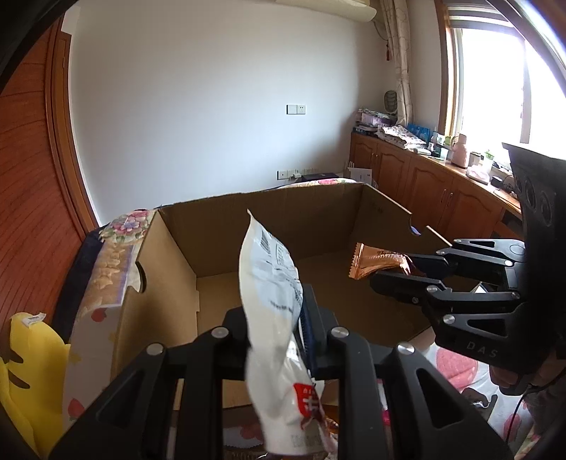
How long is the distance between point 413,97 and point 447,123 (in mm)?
405

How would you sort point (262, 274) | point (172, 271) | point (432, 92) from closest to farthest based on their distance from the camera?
point (262, 274), point (172, 271), point (432, 92)

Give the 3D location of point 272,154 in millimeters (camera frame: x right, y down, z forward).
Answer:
(-72, -705, 1821)

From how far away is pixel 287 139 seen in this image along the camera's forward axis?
177.7 cm

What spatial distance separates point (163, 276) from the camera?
0.206m

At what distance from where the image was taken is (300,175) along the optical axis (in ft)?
6.604

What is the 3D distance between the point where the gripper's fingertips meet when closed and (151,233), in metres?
0.165

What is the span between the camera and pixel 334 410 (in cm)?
15.6

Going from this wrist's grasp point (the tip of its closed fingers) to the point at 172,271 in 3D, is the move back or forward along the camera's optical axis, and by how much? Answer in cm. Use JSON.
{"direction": "forward", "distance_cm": 10.4}

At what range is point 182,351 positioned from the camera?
0.070 metres

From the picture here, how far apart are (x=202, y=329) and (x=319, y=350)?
21.2 cm

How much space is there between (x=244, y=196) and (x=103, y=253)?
0.765m

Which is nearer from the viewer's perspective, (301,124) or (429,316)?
(429,316)

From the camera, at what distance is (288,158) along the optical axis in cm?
188.6

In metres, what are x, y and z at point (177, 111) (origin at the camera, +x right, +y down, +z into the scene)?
(-0.803, -0.956, 1.354)

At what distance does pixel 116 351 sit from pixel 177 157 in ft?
5.898

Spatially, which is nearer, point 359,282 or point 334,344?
point 334,344

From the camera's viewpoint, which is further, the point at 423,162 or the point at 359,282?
the point at 423,162

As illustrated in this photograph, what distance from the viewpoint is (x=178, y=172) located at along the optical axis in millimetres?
1638

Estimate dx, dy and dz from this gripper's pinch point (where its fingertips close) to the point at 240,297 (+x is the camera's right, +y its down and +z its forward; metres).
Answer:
(-0.057, 0.052, 0.159)

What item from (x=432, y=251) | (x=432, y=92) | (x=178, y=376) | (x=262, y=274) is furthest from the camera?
(x=432, y=92)

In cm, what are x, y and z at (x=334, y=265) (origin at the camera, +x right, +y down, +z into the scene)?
(8.7, 5.0, 34.4)

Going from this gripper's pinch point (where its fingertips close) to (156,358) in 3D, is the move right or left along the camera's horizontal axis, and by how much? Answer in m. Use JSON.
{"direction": "left", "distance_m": 0.044}

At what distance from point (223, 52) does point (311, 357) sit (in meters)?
1.874

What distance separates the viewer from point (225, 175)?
179.2 cm

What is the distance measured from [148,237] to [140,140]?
1707 millimetres

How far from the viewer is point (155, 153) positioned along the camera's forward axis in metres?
1.473
